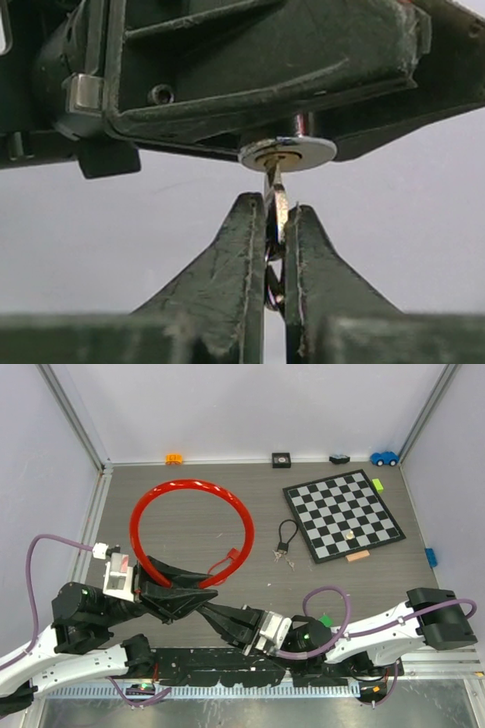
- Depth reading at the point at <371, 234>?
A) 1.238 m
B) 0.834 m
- B
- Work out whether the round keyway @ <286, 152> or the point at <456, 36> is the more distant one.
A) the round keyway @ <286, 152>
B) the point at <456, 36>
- A
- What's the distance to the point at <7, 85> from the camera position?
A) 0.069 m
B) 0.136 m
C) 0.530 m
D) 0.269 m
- D
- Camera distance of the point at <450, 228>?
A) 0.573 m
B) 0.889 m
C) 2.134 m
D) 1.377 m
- B
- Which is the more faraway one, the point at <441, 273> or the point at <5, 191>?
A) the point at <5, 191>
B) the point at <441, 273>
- B
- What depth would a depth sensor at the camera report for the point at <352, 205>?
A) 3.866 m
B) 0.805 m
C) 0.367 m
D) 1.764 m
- B
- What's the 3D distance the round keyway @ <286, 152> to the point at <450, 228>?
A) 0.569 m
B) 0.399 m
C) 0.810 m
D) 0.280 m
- C
